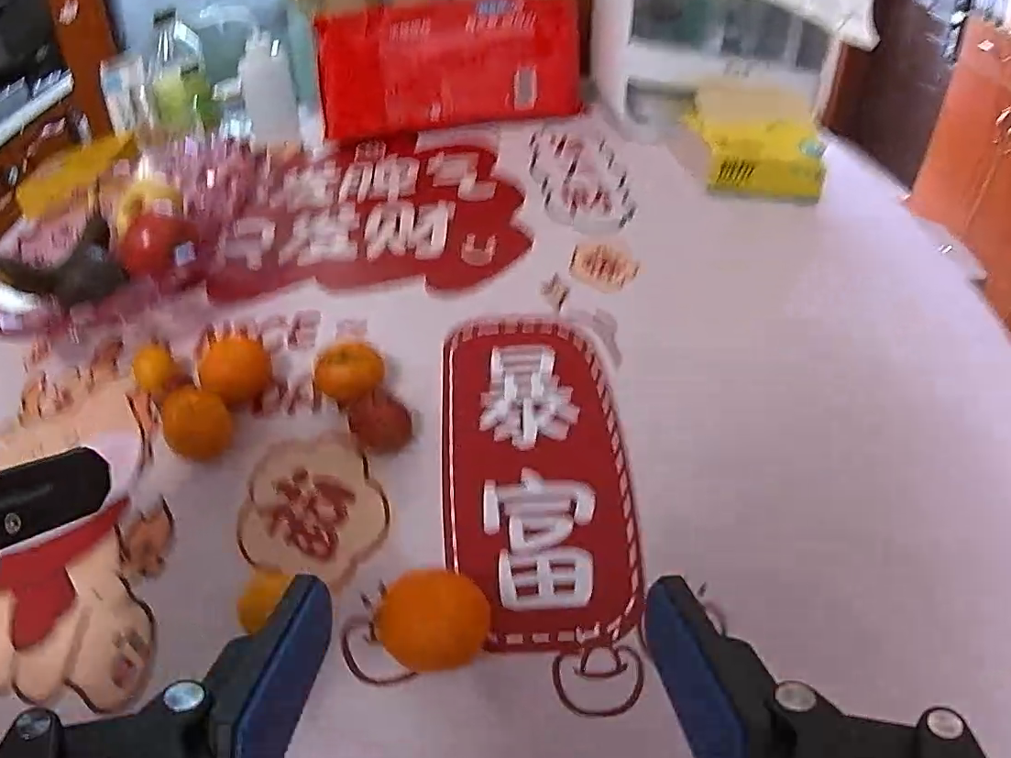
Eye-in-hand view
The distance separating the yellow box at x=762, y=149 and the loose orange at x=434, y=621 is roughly 0.494m.
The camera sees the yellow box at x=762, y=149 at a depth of 0.431m.
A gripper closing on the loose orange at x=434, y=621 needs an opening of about 0.045m.
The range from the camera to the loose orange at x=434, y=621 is 0.206m.
